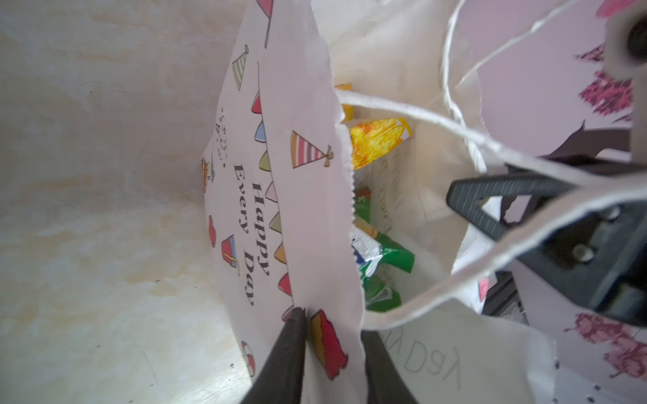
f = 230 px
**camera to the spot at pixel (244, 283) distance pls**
Measured from the camera, the spot at pixel (244, 283) is 15.2 centimetres away.

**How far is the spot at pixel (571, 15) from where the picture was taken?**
Measured from the camera, the spot at pixel (571, 15) is 45.4 centimetres away.

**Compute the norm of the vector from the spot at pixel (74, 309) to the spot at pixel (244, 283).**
The spot at pixel (74, 309) and the spot at pixel (244, 283) are 20.0 centimetres apart.

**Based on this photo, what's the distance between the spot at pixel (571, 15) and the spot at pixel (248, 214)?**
The segment joining the spot at pixel (571, 15) and the spot at pixel (248, 214) has a length of 71.6 centimetres.

